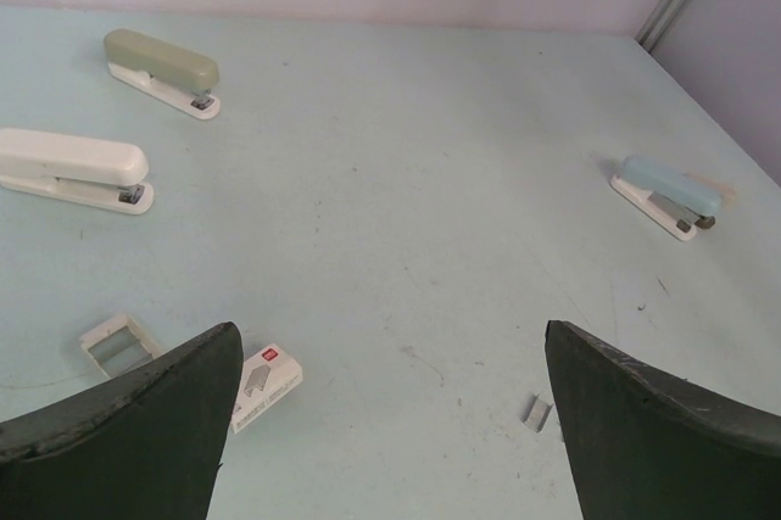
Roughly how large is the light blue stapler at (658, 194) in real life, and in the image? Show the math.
Real span ≈ 12.3 cm
Endpoints: (618, 173), (713, 223)
Span in pixels = √((713 - 618)² + (223 - 173)²) = 107 px
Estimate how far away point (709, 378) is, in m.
0.453
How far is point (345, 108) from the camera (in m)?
0.534
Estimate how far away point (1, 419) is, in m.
0.291
